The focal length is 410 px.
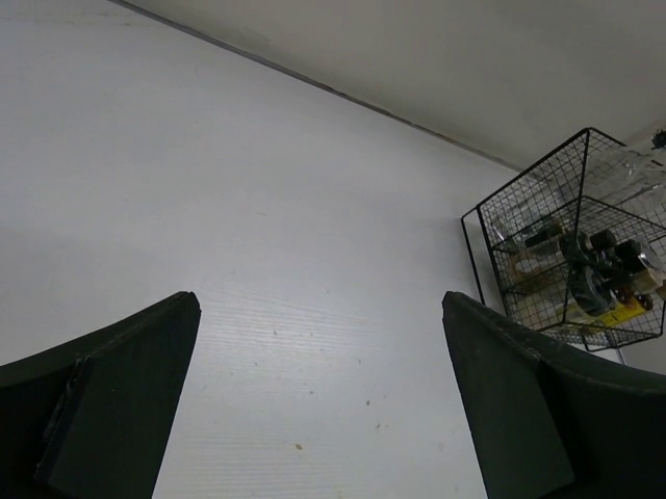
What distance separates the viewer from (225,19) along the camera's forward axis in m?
0.575

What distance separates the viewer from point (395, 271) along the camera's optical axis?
22.22 inches

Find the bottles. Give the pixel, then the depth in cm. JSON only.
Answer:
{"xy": [597, 278], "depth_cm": 53.6}

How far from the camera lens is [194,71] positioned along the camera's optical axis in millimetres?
541

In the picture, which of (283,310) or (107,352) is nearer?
(107,352)

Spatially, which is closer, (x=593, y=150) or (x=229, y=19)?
(x=593, y=150)

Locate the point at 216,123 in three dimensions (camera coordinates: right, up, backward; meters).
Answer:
(-0.153, 0.170, -0.521)

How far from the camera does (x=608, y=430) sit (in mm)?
60

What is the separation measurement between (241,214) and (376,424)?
0.930 feet

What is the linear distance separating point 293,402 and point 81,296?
22.3cm

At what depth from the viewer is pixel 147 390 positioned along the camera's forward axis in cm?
11.0

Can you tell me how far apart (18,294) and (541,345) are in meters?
0.397

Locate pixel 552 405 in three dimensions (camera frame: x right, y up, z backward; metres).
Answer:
(0.041, -0.028, -0.076)

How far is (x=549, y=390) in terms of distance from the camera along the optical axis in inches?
3.01

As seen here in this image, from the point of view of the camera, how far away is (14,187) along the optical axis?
0.370 metres

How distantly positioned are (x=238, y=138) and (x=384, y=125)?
286 millimetres

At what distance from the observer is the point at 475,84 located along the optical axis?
2.335 feet

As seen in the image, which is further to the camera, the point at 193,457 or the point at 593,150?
the point at 593,150
